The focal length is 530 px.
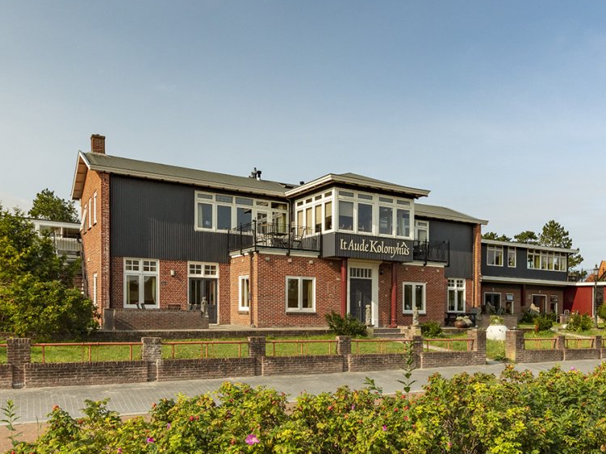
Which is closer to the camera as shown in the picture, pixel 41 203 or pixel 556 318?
pixel 556 318

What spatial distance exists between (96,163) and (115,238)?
130 inches

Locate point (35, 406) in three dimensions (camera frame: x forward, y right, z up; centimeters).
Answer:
(1056, -513, -348)

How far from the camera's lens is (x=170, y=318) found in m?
22.5

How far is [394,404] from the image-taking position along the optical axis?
460 centimetres

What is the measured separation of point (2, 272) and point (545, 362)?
1940 cm

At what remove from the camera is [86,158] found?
2422 centimetres

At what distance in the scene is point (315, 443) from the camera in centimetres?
423

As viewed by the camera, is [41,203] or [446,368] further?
[41,203]

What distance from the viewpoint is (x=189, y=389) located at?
40.1 feet

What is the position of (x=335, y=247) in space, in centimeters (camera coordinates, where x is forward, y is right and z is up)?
(2395, 146, -95)

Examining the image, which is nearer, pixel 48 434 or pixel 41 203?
pixel 48 434

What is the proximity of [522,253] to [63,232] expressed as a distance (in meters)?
31.8

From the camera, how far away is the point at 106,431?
4.11 metres

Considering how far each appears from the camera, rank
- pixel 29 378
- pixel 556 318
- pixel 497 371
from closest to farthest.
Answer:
pixel 29 378, pixel 497 371, pixel 556 318

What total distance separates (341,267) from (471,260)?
491 inches

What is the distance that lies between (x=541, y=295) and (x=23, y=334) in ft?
119

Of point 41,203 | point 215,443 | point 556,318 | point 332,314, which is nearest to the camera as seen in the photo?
point 215,443

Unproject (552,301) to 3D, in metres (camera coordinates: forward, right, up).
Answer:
(41.18, 19.81, -5.96)

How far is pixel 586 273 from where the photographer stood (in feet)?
179

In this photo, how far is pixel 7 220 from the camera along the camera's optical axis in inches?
783

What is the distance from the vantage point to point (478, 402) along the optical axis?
4846mm

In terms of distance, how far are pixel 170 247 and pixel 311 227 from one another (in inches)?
259
